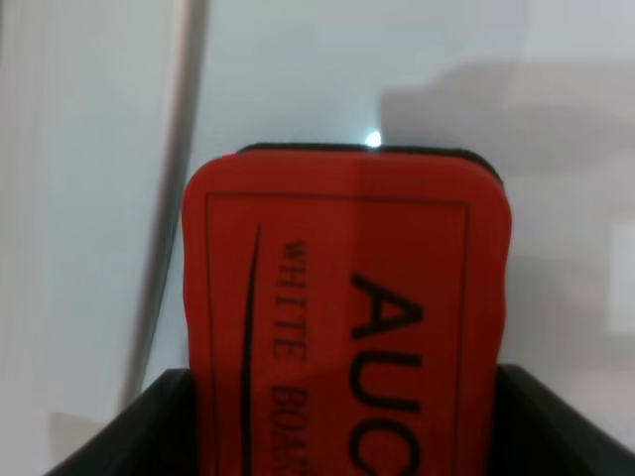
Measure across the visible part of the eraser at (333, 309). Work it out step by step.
Real span ≈ 4.9 cm
Opposite edges: (186, 309), (504, 309)
Span in pixels = 504 − 186 = 318 px
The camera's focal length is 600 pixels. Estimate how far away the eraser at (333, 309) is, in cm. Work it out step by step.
Distance = focal length × real span / span in pixels = 600 × 4.9 / 318 = 9.2 cm
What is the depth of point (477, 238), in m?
0.088
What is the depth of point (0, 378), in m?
0.137
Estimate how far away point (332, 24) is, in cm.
11.1
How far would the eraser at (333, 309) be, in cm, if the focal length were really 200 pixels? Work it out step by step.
Distance = focal length × real span / span in pixels = 200 × 4.9 / 318 = 3.1 cm
